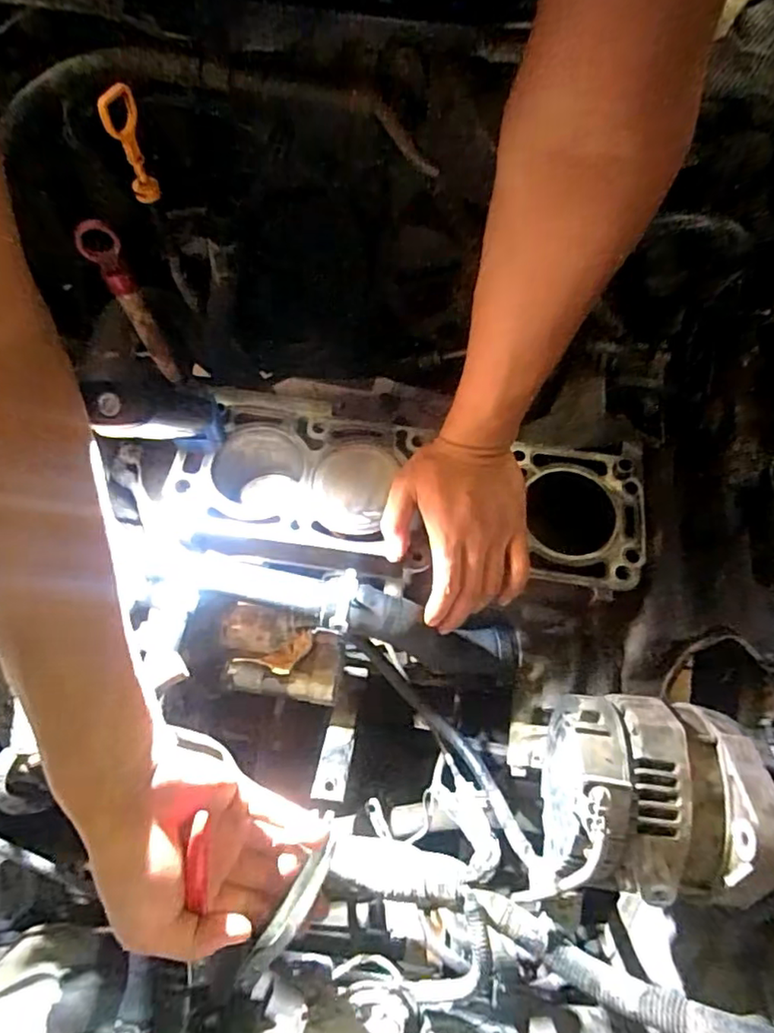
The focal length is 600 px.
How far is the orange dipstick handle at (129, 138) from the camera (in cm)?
44.9
